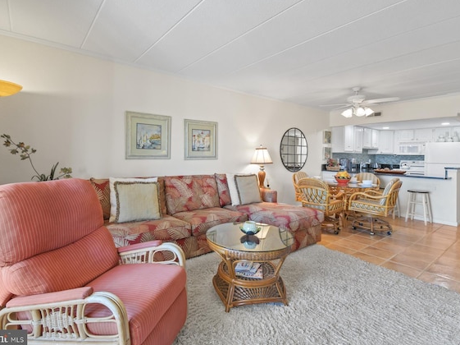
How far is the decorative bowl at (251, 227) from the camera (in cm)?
233.0
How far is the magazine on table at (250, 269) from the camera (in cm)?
219.5
